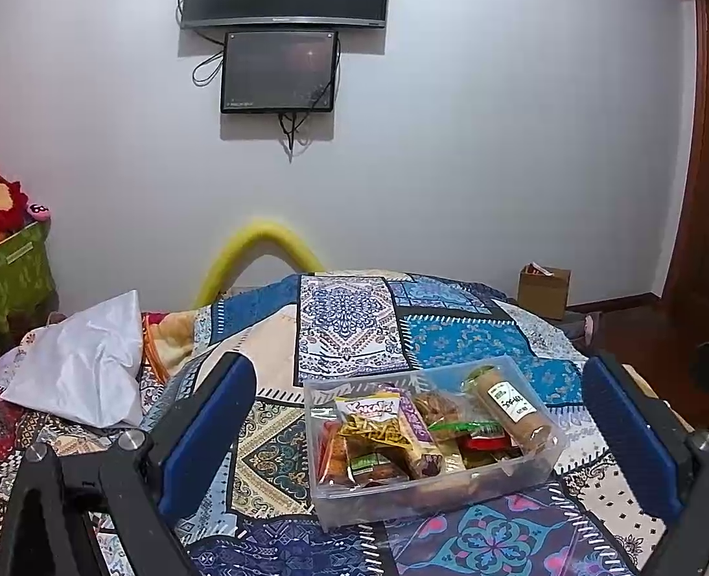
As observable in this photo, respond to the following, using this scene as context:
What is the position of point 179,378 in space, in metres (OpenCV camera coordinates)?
(-0.286, 0.151, 0.593)

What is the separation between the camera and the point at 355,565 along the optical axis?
302 millimetres

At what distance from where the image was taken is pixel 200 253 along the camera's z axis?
145.9cm

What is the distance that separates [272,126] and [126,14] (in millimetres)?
771

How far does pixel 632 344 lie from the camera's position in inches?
64.48

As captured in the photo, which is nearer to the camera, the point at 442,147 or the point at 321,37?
the point at 321,37

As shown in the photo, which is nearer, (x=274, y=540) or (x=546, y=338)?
(x=274, y=540)

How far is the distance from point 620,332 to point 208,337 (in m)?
1.93

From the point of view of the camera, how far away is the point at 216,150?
131.8 centimetres

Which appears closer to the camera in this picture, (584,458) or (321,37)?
(584,458)

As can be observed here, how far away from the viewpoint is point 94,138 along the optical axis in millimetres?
1214

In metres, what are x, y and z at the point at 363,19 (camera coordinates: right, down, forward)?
(-0.001, -0.899, 1.127)

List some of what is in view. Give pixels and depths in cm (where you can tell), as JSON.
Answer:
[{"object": "white label", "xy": [510, 404], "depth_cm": 36.7}, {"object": "clear plastic box", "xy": [347, 498]}, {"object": "white pillow", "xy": [81, 368]}, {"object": "yellow chip packet", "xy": [370, 417], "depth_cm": 36.7}]

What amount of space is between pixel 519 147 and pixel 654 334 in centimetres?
126.3

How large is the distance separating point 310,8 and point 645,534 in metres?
1.50

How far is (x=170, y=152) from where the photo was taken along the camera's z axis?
129.2 cm

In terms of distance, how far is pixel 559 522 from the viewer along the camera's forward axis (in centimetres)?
31.1

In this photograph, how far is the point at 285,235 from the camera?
145.6 centimetres
